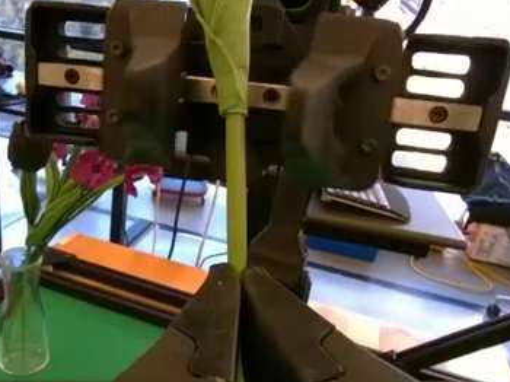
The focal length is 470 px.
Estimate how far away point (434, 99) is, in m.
0.171
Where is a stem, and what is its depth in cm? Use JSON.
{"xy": [236, 168], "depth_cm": 11.2}
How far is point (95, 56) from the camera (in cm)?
20.2
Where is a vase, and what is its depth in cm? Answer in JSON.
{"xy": [22, 324], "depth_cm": 52.9}
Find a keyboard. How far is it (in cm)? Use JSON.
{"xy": [378, 200], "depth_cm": 98.0}
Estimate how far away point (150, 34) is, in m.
0.167
